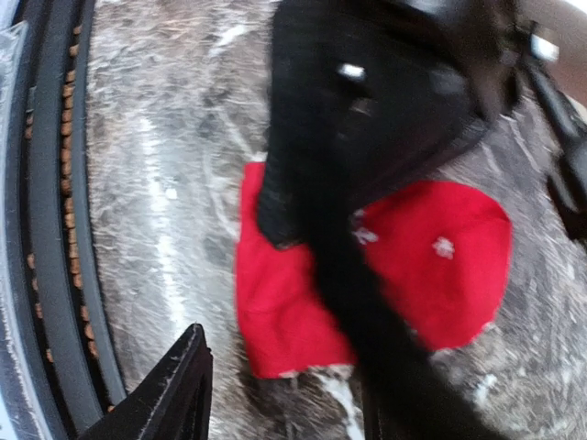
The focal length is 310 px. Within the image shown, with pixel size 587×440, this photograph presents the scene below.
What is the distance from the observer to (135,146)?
13.3 centimetres

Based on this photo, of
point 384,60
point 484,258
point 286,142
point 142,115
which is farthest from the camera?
point 142,115

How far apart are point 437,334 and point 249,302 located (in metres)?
0.085

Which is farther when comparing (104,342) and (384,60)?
(104,342)

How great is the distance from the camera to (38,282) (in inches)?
4.74

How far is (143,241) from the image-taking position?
0.127 metres

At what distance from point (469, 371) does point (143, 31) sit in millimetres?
251

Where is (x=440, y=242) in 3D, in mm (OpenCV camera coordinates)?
(67, 9, 124)

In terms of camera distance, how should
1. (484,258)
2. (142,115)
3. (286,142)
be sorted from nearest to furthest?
1. (286,142)
2. (484,258)
3. (142,115)

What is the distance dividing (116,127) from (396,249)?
0.142 m

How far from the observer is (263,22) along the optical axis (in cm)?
14.7

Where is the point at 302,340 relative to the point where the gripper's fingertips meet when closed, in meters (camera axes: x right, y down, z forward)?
(0.005, 0.012, 0.025)

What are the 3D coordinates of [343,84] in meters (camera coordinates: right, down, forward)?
(0.015, -0.035, 0.074)

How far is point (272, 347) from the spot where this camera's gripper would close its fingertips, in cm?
2.4

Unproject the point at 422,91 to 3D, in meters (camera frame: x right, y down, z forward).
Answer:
(0.028, -0.026, 0.056)

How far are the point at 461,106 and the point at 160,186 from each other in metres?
0.119

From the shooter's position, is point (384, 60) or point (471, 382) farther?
point (471, 382)

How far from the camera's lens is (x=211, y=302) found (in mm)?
126

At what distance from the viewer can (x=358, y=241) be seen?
126mm

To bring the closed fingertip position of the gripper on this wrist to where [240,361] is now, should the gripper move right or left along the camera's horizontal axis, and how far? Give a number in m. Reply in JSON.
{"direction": "left", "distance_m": 0.020}

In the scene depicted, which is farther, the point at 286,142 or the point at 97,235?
the point at 97,235

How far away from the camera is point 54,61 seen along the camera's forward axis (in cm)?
13.7

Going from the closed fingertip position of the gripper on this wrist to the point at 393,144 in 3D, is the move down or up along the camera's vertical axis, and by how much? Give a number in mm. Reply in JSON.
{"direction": "up", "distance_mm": 47}

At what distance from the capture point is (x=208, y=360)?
0.077 metres

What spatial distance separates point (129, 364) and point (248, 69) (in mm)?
150

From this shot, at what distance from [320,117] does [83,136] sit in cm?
12.3

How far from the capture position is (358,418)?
0.399 feet
